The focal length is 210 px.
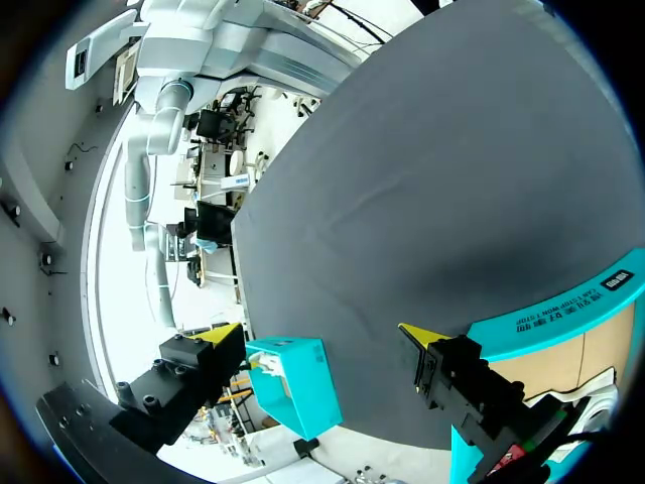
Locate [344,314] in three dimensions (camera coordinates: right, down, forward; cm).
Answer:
(5.7, 16.3, 49.9)

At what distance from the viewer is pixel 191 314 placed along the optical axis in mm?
2543

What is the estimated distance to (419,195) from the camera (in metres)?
0.35

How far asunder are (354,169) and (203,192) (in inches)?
120.83

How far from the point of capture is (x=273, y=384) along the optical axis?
2.479 feet

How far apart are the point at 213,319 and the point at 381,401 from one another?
2.97 m

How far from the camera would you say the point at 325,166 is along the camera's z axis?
1.774 ft

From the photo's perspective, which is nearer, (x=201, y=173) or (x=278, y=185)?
(x=278, y=185)

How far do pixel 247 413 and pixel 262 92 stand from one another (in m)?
5.28

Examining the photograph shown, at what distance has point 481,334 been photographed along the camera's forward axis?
0.21 m

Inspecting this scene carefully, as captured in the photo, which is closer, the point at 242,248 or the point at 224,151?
the point at 242,248

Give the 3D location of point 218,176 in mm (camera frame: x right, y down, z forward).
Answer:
(-1650, -1130, 3022)

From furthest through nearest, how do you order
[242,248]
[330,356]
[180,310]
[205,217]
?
1. [180,310]
2. [205,217]
3. [242,248]
4. [330,356]

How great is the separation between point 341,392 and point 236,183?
3.01 meters

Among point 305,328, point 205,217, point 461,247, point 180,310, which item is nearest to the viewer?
point 461,247

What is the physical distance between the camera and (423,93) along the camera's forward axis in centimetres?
30.7

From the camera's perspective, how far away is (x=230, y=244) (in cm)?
256.3

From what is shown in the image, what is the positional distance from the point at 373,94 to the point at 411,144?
0.599ft

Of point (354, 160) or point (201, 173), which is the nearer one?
point (354, 160)

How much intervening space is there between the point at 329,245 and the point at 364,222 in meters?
0.12

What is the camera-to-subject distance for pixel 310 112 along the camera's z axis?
105.8 cm

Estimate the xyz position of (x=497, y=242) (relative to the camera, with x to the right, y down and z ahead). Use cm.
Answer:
(26.9, -0.7, 24.2)

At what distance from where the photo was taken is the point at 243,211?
1.04 m
